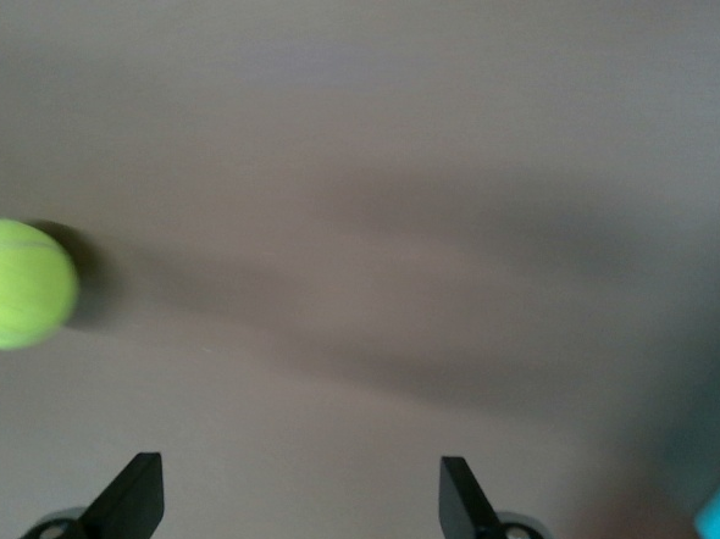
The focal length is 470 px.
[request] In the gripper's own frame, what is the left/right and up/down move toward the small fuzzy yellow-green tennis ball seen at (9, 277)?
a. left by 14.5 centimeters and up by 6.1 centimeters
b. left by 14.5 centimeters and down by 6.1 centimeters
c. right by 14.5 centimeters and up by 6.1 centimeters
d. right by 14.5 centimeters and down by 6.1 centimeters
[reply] a
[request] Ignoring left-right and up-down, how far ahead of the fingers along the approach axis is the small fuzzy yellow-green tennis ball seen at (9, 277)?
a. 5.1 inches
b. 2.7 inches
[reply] b
